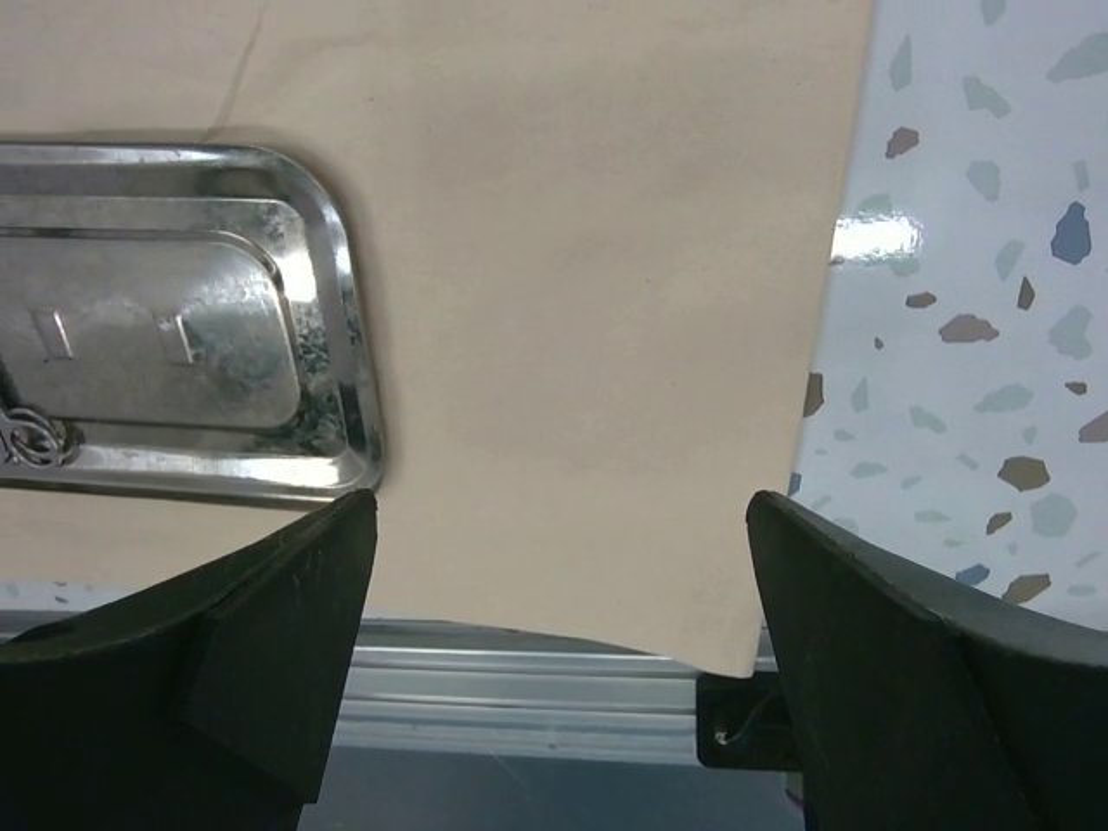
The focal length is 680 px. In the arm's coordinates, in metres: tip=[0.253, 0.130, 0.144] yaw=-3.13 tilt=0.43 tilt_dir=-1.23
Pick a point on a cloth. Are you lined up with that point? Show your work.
Cloth: at (606, 295)
Where the gripper would land: (613, 317)
Offset right in the image ~ -0.003 m
Offset up in the image ~ 0.009 m
Image right, in the arm's axes = (cos(yaw), sin(yaw)) = (cos(-3.13), sin(-3.13)) = (-1.000, -0.012)
Image up, in the arm's axes = (-sin(yaw), cos(yaw)) = (0.012, -1.000)
Move = offset right * image right + offset up * image up = -0.003 * (-1.000, -0.012) + 0.009 * (0.012, -1.000) = (0.003, -0.009) m
Target = tip + move = (0.253, 0.130) + (0.003, -0.009) = (0.256, 0.121) m
Length of the move = sqrt(0.003**2 + (-0.009)**2) = 0.009 m
Lined up (within 0.02 m)? 0.009 < 0.02, so yes
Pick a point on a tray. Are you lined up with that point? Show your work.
Tray: at (191, 312)
Where the gripper would land: (613, 317)
Offset right in the image ~ -0.179 m
Offset up in the image ~ -0.005 m
Image right, in the arm's axes = (cos(yaw), sin(yaw)) = (cos(-3.13), sin(-3.13)) = (-1.000, -0.012)
Image up, in the arm's axes = (-sin(yaw), cos(yaw)) = (0.012, -1.000)
Move = offset right * image right + offset up * image up = -0.179 * (-1.000, -0.012) + (-0.005) * (0.012, -1.000) = (0.179, 0.007) m
Target = tip + move = (0.253, 0.130) + (0.179, 0.007) = (0.432, 0.137) m
Length of the move = sqrt(0.179**2 + 0.007**2) = 0.179 m
Lined up (within 0.02 m)? 0.179 >= 0.02, so no
